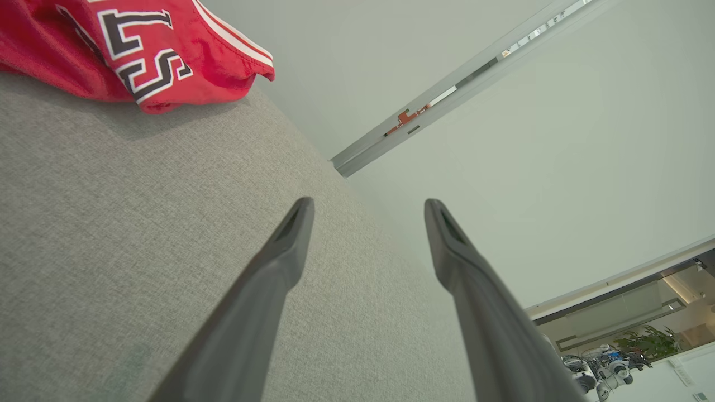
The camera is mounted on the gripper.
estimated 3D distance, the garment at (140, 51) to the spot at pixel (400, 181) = 28.1 inches
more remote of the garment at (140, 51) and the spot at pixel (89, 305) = The garment at (140, 51)
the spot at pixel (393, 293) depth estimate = 15.4 inches
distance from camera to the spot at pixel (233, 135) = 11.5 inches
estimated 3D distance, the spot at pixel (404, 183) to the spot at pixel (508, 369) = 31.0 inches
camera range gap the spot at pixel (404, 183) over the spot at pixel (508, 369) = 30.6 inches
